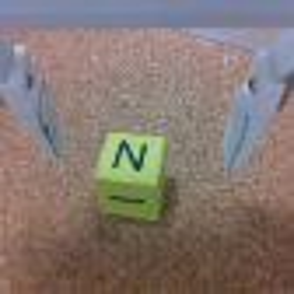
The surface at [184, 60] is 0.0 inches above the table.
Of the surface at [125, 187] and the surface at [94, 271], the surface at [94, 271] is lower.
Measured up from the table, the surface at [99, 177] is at 1.3 inches.
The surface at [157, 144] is 1.3 inches above the table.
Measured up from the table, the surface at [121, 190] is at 1.0 inches.
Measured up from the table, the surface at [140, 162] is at 1.3 inches.
